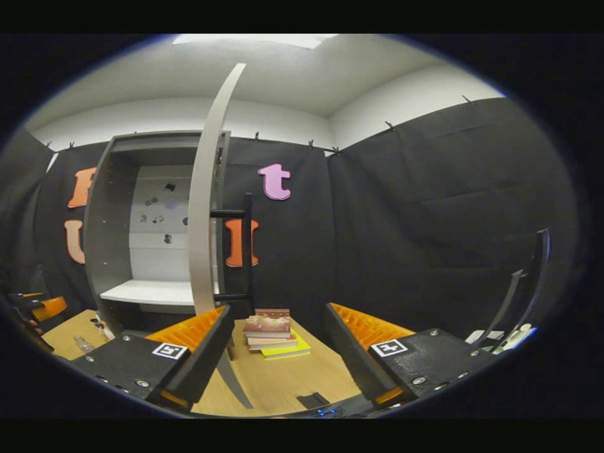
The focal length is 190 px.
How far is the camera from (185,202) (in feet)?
2.236

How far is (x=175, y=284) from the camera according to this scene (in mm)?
554

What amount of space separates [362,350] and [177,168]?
2.965 feet

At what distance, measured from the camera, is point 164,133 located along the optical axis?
41.8cm

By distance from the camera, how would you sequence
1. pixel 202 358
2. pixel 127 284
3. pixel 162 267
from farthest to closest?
pixel 162 267 → pixel 127 284 → pixel 202 358

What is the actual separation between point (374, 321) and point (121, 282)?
76.0 centimetres

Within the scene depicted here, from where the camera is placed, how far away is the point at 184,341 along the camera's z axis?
72 millimetres

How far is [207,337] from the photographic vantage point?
0.081m

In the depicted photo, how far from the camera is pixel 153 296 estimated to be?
380 millimetres

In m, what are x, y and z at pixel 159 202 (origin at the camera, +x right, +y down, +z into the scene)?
(-0.587, -0.133, 0.624)

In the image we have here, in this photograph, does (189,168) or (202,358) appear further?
(189,168)

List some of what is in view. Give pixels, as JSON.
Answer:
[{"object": "door", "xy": [202, 208]}, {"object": "black bar handle", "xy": [246, 251]}]

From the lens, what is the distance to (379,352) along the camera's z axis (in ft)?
0.203

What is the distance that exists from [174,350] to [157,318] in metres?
0.760

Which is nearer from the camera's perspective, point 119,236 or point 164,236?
point 119,236

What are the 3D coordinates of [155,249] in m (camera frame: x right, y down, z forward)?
(-0.592, 0.095, 0.601)

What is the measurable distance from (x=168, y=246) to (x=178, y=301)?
34.7cm

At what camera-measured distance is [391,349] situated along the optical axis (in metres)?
0.062
